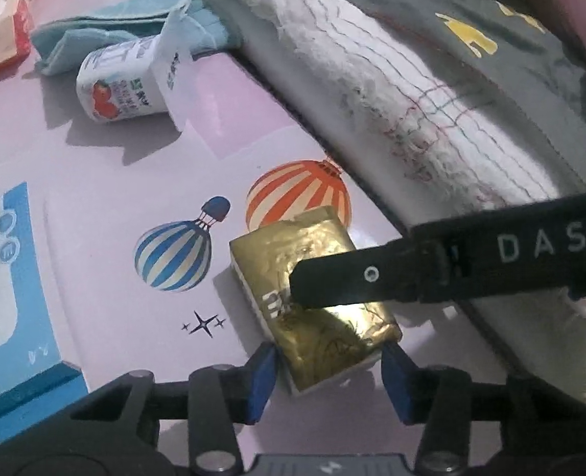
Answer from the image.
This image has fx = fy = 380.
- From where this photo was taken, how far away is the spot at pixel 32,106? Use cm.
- 24.5 centimetres.
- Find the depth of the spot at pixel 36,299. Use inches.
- 6.0 inches.
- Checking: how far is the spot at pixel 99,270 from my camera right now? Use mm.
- 187 millimetres.
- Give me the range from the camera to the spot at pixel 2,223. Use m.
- 0.167 metres.
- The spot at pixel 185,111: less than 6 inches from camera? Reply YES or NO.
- NO.
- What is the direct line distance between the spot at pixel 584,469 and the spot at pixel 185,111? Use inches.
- 10.3 inches.
